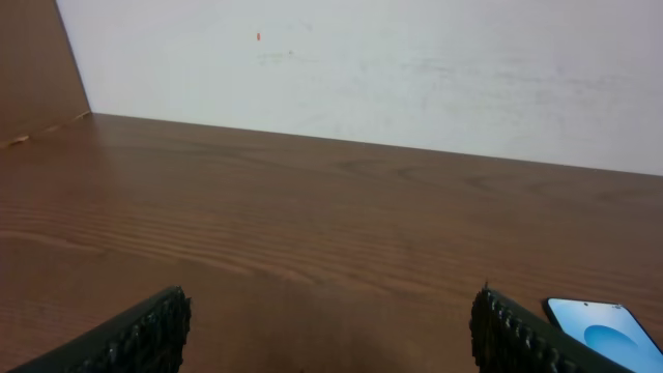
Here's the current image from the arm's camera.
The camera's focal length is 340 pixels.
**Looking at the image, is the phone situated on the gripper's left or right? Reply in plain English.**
Right, I think.

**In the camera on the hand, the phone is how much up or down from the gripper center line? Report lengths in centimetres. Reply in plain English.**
Around 16.6 cm down, I think.

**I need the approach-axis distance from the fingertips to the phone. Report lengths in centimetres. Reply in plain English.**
Close to 14.0 cm.

